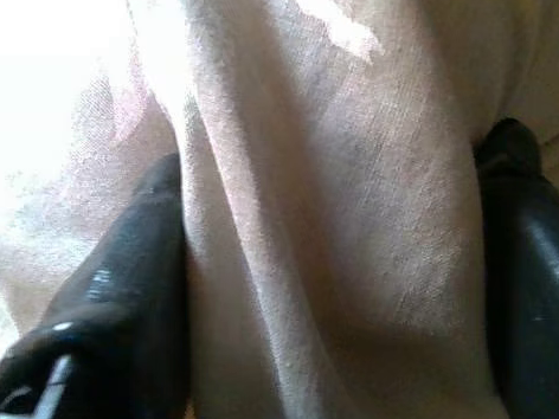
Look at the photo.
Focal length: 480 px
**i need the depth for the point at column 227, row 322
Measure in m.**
0.064 meters

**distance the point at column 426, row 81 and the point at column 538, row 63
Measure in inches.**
1.3 inches

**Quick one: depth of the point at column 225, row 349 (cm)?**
6.4 centimeters

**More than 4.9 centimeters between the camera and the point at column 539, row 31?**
Yes

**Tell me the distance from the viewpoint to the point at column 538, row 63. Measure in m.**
0.083 meters

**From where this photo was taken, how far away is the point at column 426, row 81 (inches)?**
2.5 inches

